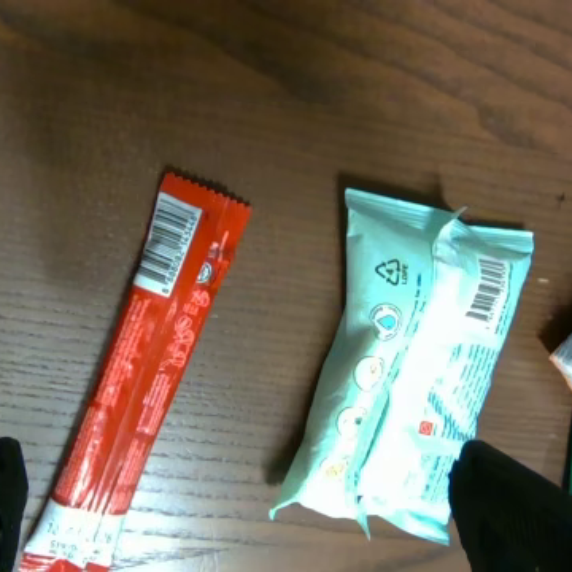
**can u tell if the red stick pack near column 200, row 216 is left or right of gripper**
Left.

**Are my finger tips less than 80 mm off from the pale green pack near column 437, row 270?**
No.

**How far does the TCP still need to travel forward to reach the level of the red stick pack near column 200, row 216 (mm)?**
101 mm.

